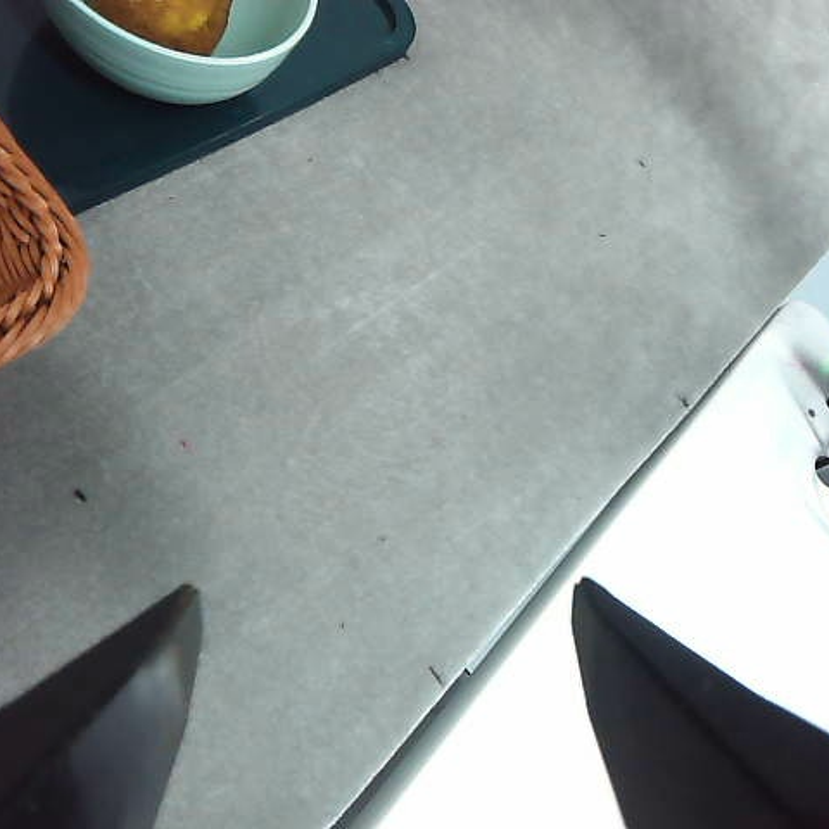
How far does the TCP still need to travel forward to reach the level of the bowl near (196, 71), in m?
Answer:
0.240
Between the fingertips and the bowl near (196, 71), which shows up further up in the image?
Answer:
the bowl near (196, 71)
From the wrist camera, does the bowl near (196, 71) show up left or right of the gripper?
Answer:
left
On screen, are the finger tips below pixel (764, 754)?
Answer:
no
